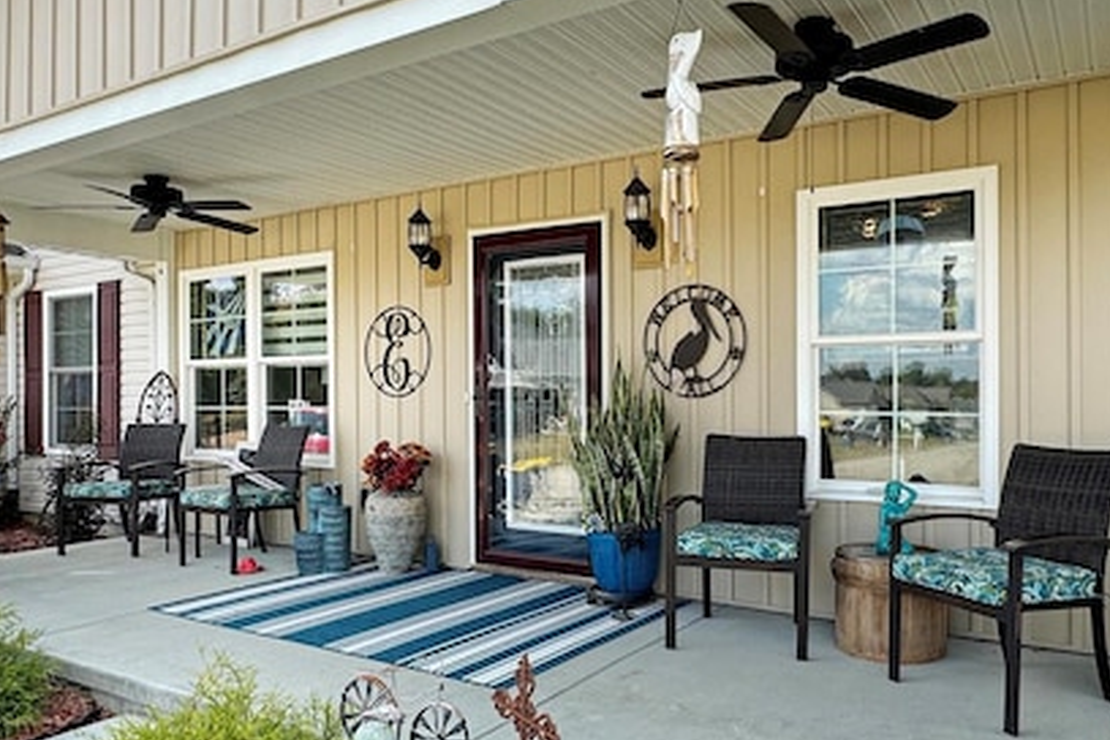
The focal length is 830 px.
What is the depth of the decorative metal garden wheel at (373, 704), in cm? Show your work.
Opposite edges: (337, 706), (400, 706)
True size ≈ 18.4 cm
Apparent size = 400 - 337 = 63 px
Depth = focal length · true size / apparent size = 830 · 18.4 / 63 = 242.4 cm
